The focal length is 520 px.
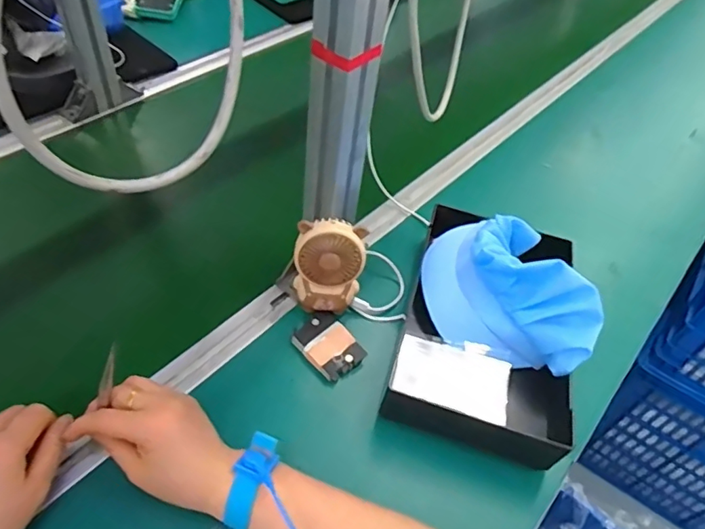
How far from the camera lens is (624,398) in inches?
44.81

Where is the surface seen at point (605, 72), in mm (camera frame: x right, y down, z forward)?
(510, -387, 1079)

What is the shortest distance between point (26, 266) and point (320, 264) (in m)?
0.340

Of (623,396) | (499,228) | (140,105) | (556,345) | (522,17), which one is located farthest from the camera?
(522,17)

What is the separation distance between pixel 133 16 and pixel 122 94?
0.360 m

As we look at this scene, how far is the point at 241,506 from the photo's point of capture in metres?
0.396

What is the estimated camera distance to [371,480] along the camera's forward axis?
481mm

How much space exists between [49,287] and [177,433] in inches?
12.24

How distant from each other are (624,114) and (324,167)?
2.462 ft

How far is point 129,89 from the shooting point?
856 millimetres

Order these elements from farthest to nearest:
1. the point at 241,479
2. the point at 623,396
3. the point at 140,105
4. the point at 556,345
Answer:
the point at 623,396 > the point at 140,105 > the point at 556,345 > the point at 241,479

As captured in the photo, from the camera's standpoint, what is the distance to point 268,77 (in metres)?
1.040

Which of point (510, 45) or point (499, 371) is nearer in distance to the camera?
point (499, 371)

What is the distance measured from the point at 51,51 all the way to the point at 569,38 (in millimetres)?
2024

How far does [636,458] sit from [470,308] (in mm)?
973

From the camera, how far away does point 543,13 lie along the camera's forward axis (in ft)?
6.056

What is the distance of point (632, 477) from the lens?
1297mm

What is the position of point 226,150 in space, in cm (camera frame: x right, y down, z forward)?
(-20.1, -18.1, 82.5)

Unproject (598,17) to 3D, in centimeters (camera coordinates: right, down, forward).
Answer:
(96.8, -97.3, 211.0)

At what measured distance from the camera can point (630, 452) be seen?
1266 mm

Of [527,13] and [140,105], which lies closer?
[140,105]

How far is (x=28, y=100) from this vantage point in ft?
2.519
